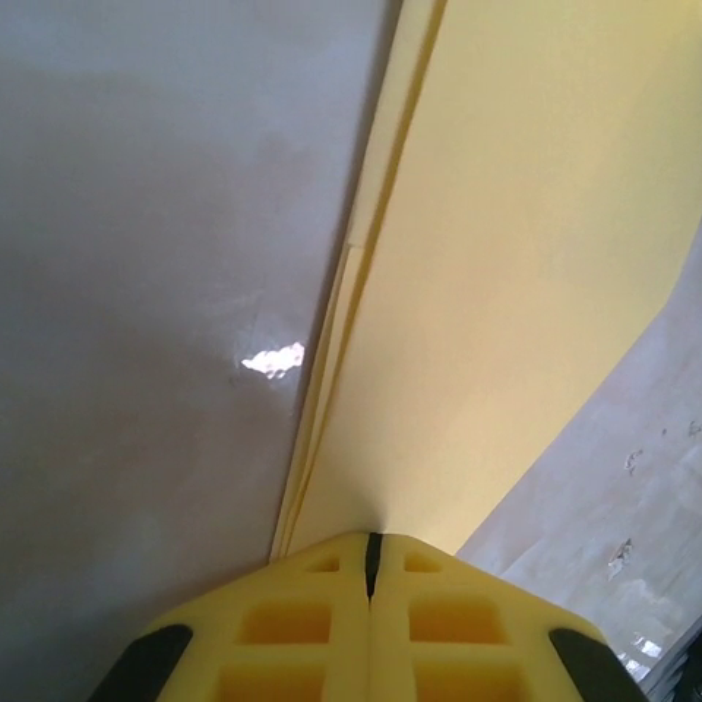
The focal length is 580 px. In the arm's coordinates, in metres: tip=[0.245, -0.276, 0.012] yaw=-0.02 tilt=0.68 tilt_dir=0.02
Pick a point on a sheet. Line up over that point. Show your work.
Sheet: at (536, 263)
Going straight down, the gripper lands at: (361, 558)
Gap right in the picture ≈ 0.035 m
Gap up in the picture ≈ 0.045 m
Picture right, in the arm's axes = (cos(yaw), sin(yaw)) = (cos(-0.02), sin(-0.02)) = (1.000, -0.020)
Picture up, in the arm's axes = (-sin(yaw), cos(yaw)) = (0.020, 1.000)
Move = gap right * picture right + gap up * picture up = 0.035 * (1.000, -0.020) + 0.045 * (0.020, 1.000) = (0.036, 0.044) m
Goal = tip + move = (0.245, -0.276) + (0.036, 0.044) = (0.281, -0.232) m
Distance to move = sqrt(0.036^2 + 0.044^2) = 0.057 m
Lined up already (within 0.02 m)? 0.057 >= 0.02, so no
